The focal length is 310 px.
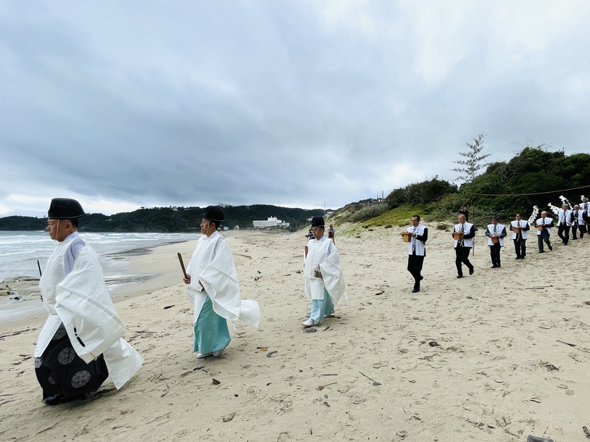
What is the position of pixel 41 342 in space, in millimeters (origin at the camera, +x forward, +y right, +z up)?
(3297, -2611, -1276)

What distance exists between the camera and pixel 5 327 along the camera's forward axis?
742 cm

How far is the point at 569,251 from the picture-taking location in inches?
467

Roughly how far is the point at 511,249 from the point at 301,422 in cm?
1662

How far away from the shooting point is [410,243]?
8.38m

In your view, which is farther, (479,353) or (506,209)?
(506,209)

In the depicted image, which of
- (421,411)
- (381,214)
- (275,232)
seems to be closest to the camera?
(421,411)

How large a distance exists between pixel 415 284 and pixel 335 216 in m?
46.1

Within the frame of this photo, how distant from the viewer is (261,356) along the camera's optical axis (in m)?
4.52

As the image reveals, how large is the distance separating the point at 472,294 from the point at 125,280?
13373 mm

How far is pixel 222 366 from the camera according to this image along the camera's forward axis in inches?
168

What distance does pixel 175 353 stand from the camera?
16.0 ft

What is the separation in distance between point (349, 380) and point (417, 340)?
1741mm

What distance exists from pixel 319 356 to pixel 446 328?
2412mm

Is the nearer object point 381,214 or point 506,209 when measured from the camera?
point 506,209

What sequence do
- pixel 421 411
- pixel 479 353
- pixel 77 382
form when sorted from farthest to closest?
pixel 479 353 > pixel 77 382 > pixel 421 411

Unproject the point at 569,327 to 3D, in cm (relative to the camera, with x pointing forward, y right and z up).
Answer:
(462, 448, -174)

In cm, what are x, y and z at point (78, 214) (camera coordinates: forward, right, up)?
(352, -234, 6)

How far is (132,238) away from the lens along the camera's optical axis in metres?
58.3

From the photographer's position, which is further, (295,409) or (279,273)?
(279,273)

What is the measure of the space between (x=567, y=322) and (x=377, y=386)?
3.98 m

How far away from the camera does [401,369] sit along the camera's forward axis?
3.75 m

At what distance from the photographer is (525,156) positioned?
2582cm
